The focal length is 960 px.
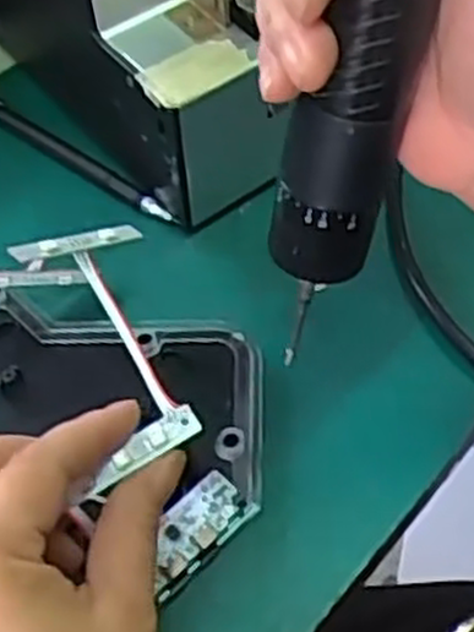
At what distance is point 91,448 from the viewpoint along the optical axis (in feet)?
1.023

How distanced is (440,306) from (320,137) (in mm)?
153

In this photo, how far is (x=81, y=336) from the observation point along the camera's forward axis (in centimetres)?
40.2

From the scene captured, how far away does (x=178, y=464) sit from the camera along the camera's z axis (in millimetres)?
326

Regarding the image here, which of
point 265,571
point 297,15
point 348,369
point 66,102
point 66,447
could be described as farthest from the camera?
point 66,102

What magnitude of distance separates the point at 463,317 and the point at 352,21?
18.5 centimetres

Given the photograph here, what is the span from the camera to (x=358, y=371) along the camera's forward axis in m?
0.398

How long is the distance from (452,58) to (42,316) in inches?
8.66

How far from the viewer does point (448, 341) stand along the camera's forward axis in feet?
1.322

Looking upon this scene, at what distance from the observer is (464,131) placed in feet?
0.892

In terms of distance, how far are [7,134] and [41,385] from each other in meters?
0.153

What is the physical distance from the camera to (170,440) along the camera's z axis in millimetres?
327

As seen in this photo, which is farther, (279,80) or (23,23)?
(23,23)

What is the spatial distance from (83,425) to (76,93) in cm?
20.8

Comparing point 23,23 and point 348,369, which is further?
point 23,23

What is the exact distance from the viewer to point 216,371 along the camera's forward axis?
387 millimetres

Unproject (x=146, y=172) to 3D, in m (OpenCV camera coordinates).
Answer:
(-0.041, -0.066, 0.440)

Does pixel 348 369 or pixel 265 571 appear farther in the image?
pixel 348 369

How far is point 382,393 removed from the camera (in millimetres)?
392

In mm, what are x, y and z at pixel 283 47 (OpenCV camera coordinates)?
(13, -74, 258)

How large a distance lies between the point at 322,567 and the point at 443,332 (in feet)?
0.372

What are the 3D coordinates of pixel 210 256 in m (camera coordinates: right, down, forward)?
(-0.012, -0.027, 0.436)

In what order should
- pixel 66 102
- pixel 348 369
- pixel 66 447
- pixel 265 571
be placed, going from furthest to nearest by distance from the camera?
pixel 66 102 → pixel 348 369 → pixel 265 571 → pixel 66 447
